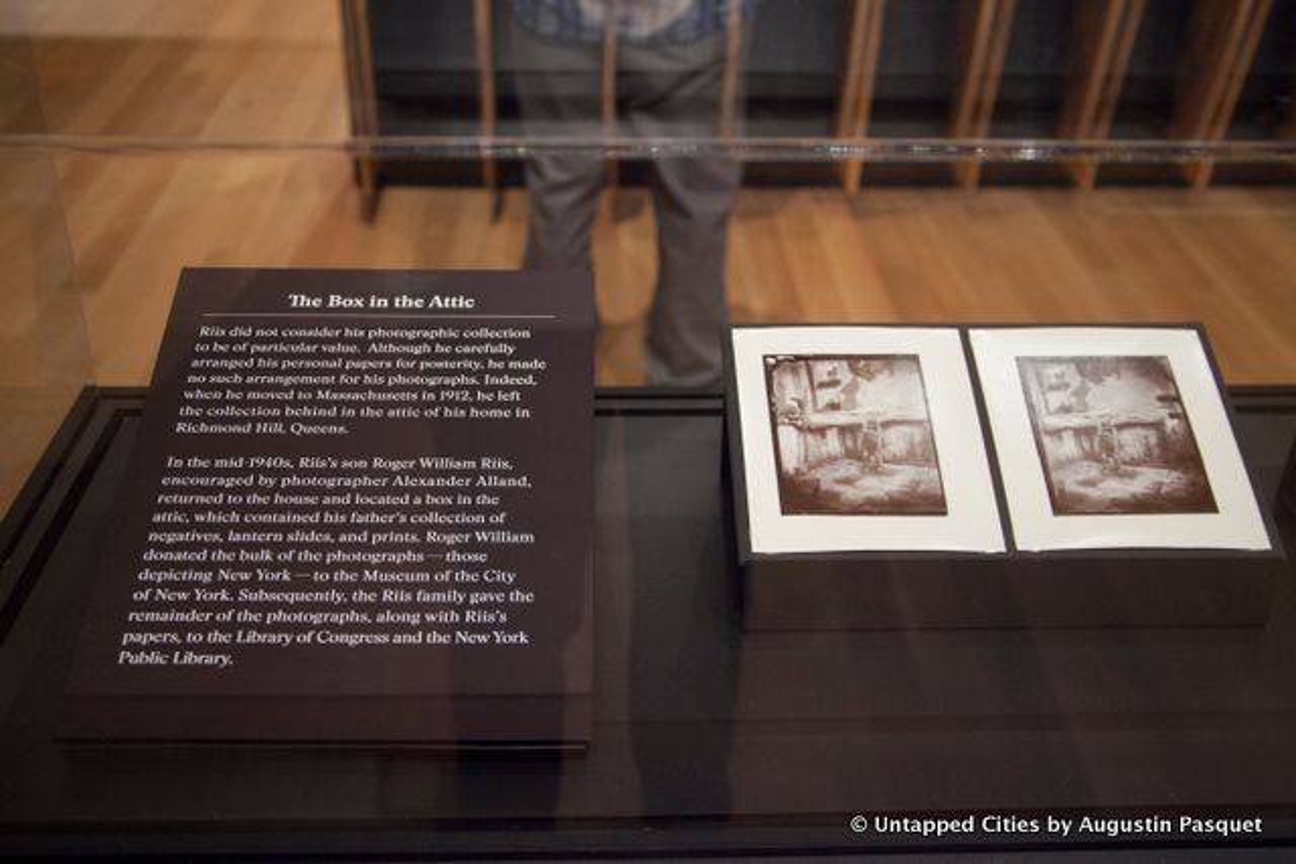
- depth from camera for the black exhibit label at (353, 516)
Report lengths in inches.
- 40.3 inches
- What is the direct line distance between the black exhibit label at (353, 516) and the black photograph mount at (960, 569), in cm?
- 34.4 centimetres
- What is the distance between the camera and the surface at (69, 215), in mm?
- 1343 millimetres
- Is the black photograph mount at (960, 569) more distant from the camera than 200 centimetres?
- Nope
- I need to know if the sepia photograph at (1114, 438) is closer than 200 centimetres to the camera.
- Yep
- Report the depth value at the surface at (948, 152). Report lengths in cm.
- 133.1 centimetres
